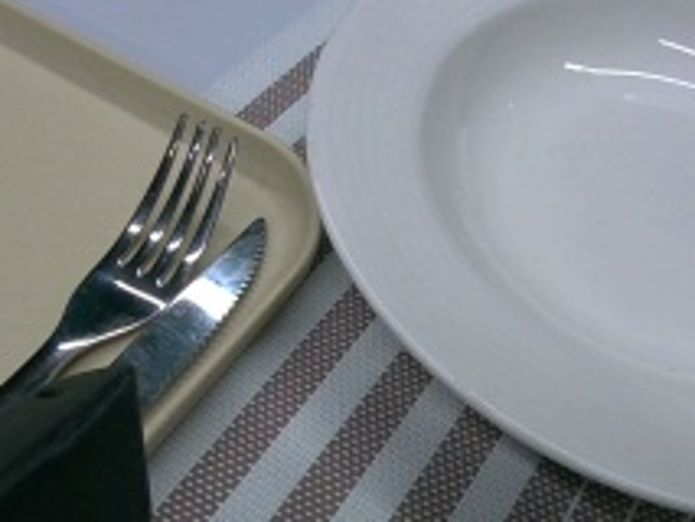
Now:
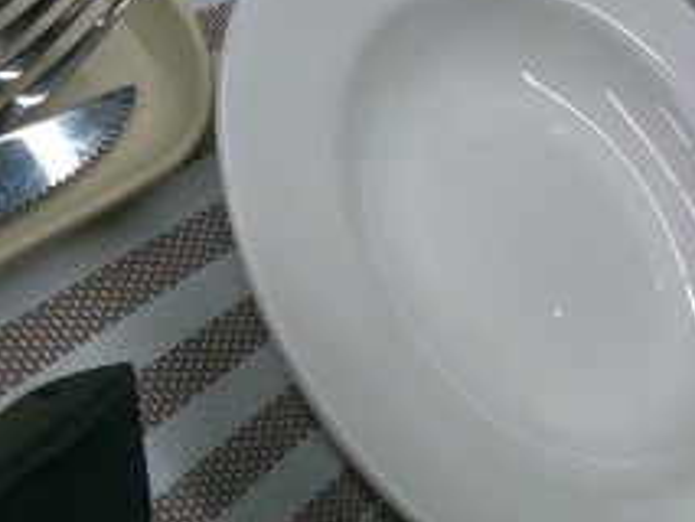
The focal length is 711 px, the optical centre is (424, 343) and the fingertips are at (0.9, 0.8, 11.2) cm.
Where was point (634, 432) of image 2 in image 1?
out of view
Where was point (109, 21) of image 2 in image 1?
[225, 175]
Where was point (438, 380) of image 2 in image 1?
[589, 353]
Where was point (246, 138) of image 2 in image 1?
[345, 211]
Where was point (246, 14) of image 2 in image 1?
[317, 121]
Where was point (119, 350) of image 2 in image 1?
[314, 423]
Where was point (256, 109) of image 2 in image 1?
[345, 185]
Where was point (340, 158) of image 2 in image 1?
[431, 200]
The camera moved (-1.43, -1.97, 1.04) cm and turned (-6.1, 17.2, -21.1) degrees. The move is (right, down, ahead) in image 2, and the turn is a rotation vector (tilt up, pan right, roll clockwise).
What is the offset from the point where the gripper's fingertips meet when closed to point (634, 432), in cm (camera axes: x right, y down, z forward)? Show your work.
Same point in image 1: out of view, so can't triangulate
Depth ≈ 19.7 cm
Right of the camera = (x - centre x) · depth / focal length = (634 - 424) · 19.7 / 711 = 5.8 cm
Down from the camera = (y - centre y) · depth / focal length = (432 - 343) · 19.7 / 711 = 2.5 cm
From the fingertips = (right, down, depth) - fingertips = (5.8, 2.5, 19.7) - (0.9, 0.8, 11.2) = (4.9, 1.7, 8.5) cm
Is that point where the fingertips would close? no
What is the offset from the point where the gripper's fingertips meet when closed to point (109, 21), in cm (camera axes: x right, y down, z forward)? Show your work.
Same point in image 1: (225, 175)
Lens distortion: small
Corrected for the turn = (225, 175) rotated by (6.1, -17.2, 21.1) degrees = (65, -49)
Shift in y = -49 - 21 = -70 px
Pixels from centre = -49 - 343 = -392 px
Depth = (focal length · move down - pixels from centre · move ahead) / shift = (711 · (-1.97) - (-392) · 1.04) / (-70) = (-1400.67 - (-407.68)) / (-70) = -992.99 / (-70) = 14.2 cm
Right of the camera = (x - centre x) · depth / focal length = (109 - 424) · 14.2 / 711 = -6.3 cm
Down from the camera = (y - centre y) · depth / focal length = (21 - 343) · 14.2 / 711 = -6.4 cm
From the fingertips = (right, down, depth) - fingertips = (-6.3, -6.4, 14.2) - (0.9, 0.8, 11.2) = (-7.2, -7.2, 3.0) cm
Is that point where the fingertips would close? no
